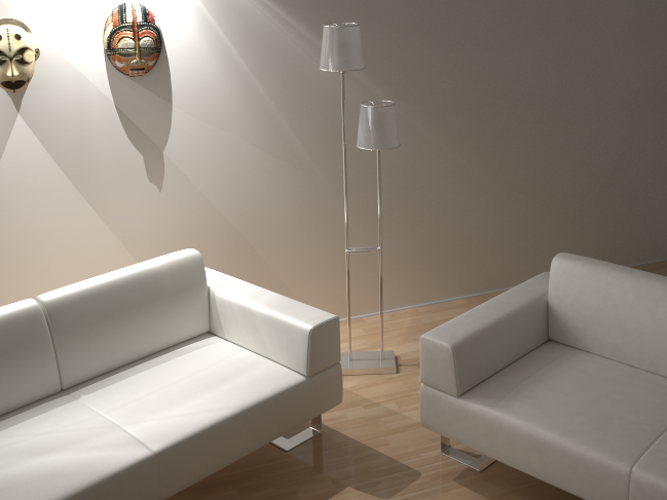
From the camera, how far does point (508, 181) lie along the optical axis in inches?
200

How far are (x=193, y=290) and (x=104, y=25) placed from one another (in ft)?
4.23

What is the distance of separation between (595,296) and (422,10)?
1.84 m

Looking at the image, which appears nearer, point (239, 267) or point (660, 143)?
point (239, 267)

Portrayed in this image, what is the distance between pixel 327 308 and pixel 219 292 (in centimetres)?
111

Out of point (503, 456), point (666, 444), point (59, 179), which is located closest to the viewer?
point (666, 444)

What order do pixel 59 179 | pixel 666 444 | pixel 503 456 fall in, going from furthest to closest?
pixel 59 179
pixel 503 456
pixel 666 444

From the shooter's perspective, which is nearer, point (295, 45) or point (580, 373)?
point (580, 373)

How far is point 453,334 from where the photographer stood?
11.3 feet

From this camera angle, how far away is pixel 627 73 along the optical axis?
5148mm

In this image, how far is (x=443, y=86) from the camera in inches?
188

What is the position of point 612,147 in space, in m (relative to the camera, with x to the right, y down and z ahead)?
(1.67, -0.61, 5.27)

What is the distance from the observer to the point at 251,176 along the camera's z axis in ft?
14.9

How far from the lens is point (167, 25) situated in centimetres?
418

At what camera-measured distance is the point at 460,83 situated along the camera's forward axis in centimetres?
480

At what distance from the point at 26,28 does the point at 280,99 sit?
1222 millimetres

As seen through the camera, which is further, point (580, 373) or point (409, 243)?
point (409, 243)

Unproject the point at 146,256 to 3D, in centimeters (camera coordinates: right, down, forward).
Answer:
(-91, 2, 450)

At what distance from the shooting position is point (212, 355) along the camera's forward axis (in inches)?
148

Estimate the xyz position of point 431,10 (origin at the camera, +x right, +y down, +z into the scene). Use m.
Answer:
(0.51, -1.26, 4.61)

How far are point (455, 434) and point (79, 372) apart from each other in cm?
145

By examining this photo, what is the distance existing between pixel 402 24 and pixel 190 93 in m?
1.15

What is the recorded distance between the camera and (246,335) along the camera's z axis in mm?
3812
